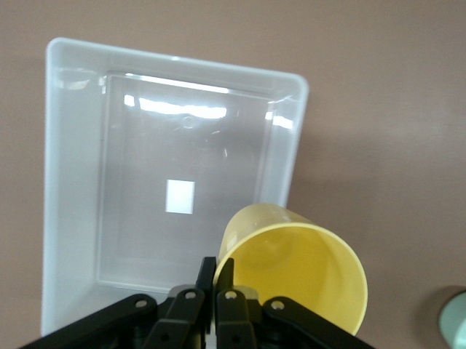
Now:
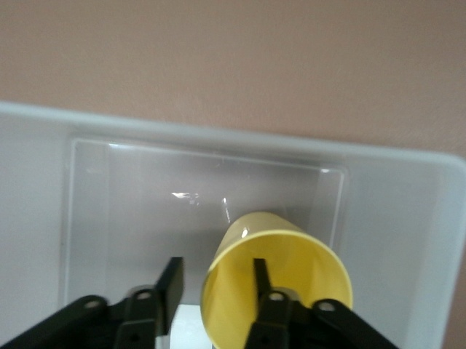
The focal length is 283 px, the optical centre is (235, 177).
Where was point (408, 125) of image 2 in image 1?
[313, 70]
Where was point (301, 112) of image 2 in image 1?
[247, 60]
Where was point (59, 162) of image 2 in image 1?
[99, 87]
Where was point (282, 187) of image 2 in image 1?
[235, 107]
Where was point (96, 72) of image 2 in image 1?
[121, 30]
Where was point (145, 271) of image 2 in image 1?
[151, 158]
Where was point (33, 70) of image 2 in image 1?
[83, 27]
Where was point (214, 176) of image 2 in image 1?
[194, 99]
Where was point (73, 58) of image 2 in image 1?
[107, 21]
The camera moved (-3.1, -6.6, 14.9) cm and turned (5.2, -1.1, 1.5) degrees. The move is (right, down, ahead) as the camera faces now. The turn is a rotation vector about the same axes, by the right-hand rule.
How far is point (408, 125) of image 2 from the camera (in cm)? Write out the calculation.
Match in image 1: (313, 70)
Lens distortion: small
Without the rotation = (313, 70) rotated by (-5.2, 1.1, -1.5) degrees = (314, 96)
Parallax in x = 314 − 408 = -94 px
Pixels from centre = 314 − 235 = 79 px
Depth = (focal length × move right − pixels from centre × move ahead) / parallax = (283 × (-3.1) − 79 × 14.9) / (-94) = (-877.3 − 1177.1) / (-94) = -2054.4 / (-94) = 21.9 cm
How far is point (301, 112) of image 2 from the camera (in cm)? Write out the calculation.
Match in image 1: (247, 60)
Lens distortion: small
Without the rotation = (247, 60) rotated by (-5.2, 1.1, -1.5) degrees = (249, 89)
Parallax in x = 249 − 301 = -52 px
Pixels from centre = 249 − 235 = 14 px
Depth = (focal length × move right − pixels from centre × move ahead) / parallax = (283 × (-3.1) − 14 × 14.9) / (-52) = (-877.3 − 208.6) / (-52) = -1085.9 / (-52) = 20.9 cm
